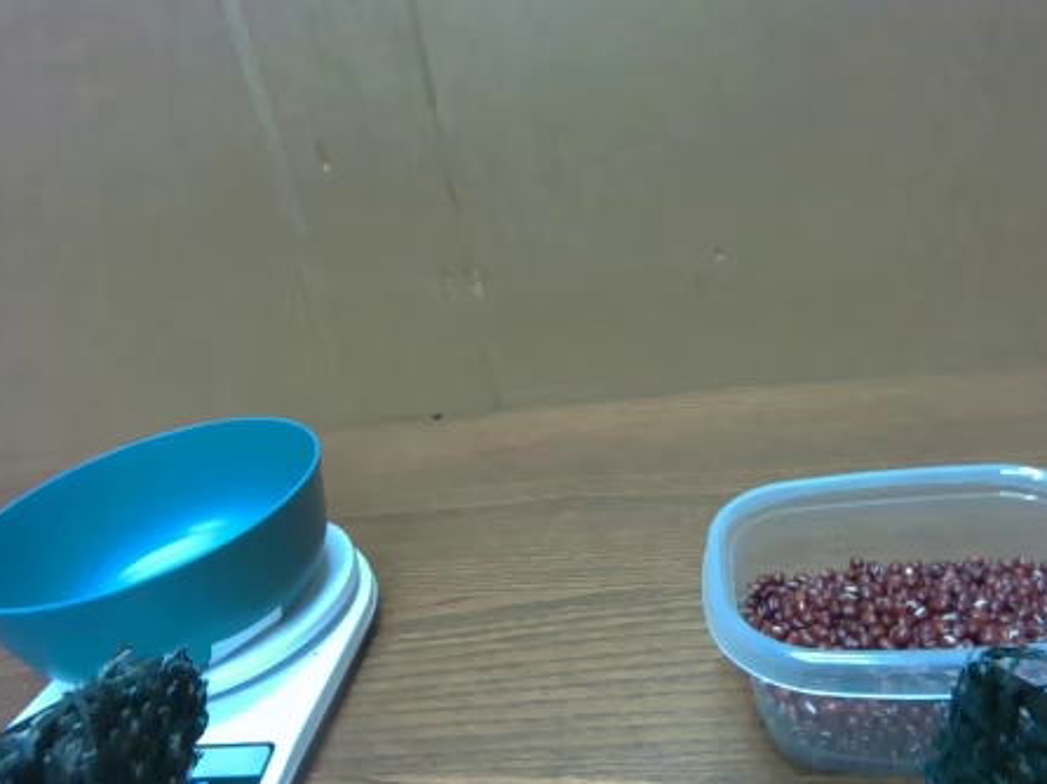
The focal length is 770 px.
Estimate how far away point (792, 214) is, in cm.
55.3
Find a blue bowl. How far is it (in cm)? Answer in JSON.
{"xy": [219, 508], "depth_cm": 44.2}
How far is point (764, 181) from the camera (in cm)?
54.5
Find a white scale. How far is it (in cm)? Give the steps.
Location: (282, 667)
Edges: (212, 663), (322, 717)
Size in the image = √((322 − 212)² + (717 − 663)²) = 123 px
True size ≈ 5.7 cm
Distance = focal length × true size / size in the image = 770 × 5.7 / 123 = 35.7 cm
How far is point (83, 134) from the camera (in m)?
0.59
